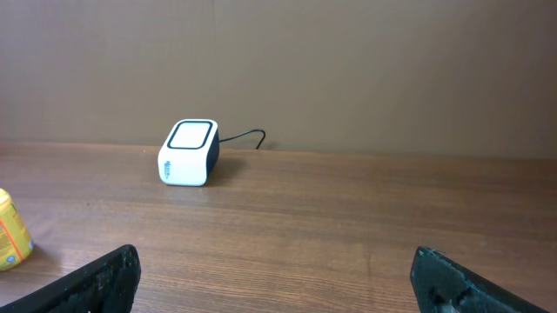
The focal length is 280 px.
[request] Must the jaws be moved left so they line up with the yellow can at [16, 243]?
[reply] yes
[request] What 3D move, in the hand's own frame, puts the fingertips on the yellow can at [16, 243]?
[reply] 12.4 inches left, then 6.5 inches down, then 7.5 inches forward
